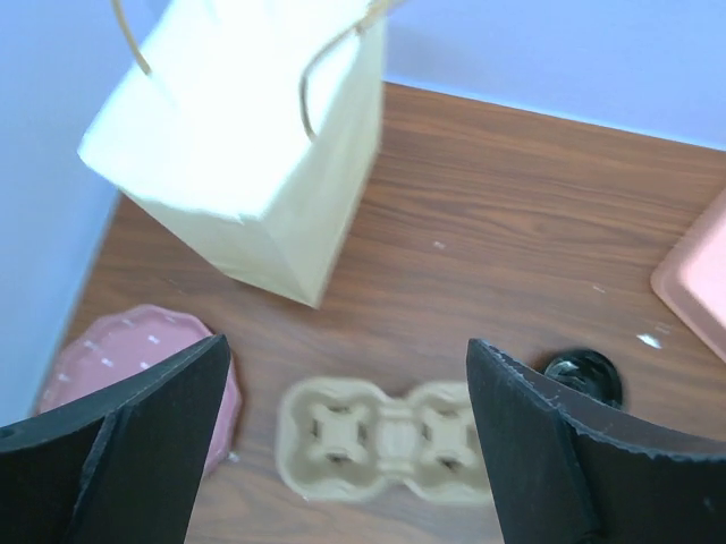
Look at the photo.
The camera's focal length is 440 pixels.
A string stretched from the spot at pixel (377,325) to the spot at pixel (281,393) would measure 12.7 cm.
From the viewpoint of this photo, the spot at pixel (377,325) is 49.6 cm away.
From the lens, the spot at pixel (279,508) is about 44.7 cm away.
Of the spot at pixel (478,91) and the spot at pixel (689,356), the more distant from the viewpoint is the spot at pixel (478,91).
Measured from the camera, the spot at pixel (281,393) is 47.6 cm away.
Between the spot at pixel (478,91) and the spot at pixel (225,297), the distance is 40.8 cm.
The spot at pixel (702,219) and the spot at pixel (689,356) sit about 16.8 cm from each other.
